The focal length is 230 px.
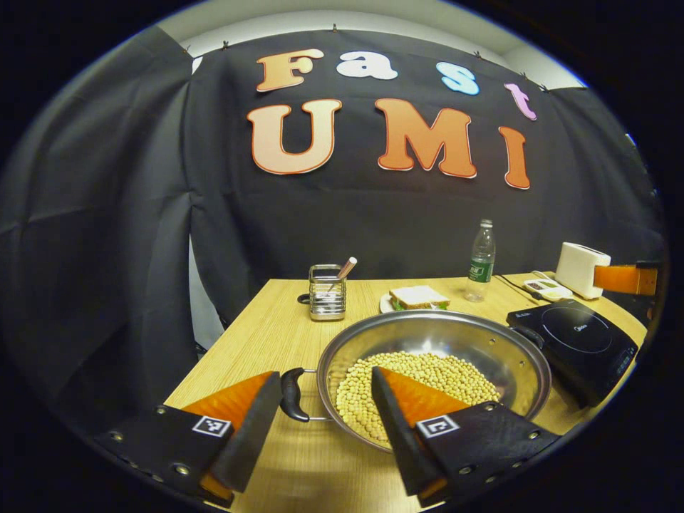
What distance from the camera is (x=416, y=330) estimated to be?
0.333m

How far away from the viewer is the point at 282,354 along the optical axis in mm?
333

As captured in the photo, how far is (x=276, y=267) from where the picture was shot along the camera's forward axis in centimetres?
77.3

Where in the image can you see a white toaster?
[581,268]

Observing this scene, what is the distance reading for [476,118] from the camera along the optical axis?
0.579 meters

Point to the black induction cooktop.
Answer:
(579, 342)

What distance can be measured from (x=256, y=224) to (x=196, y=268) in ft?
0.937

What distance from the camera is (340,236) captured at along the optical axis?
29.04 inches

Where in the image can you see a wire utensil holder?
(327,293)

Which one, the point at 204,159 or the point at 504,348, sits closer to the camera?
the point at 504,348

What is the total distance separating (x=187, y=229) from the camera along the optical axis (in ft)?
2.045

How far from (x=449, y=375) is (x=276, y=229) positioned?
673 millimetres

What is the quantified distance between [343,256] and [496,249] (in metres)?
0.584

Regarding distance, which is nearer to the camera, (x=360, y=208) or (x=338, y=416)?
(x=338, y=416)

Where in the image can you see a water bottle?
(480, 262)

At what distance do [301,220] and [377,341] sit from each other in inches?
20.71

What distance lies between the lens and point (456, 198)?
26.89 inches

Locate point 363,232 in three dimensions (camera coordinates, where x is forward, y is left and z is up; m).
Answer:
(0.731, -0.071, 0.088)

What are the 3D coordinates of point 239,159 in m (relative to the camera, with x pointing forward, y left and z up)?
(0.661, 0.343, 0.385)

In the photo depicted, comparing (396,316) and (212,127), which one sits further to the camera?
(212,127)

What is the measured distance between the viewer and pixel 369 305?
1.738 feet

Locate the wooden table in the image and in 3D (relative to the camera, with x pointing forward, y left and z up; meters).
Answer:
[266,335], at (0.383, 0.139, -0.167)

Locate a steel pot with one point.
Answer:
(493, 349)
